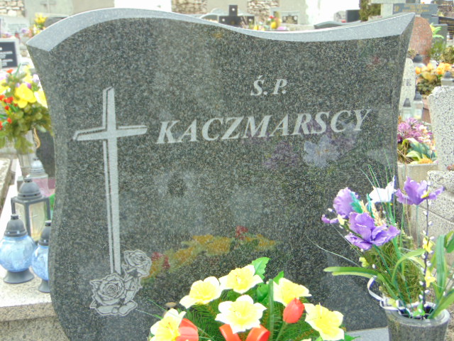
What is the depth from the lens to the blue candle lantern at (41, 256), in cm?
230.0
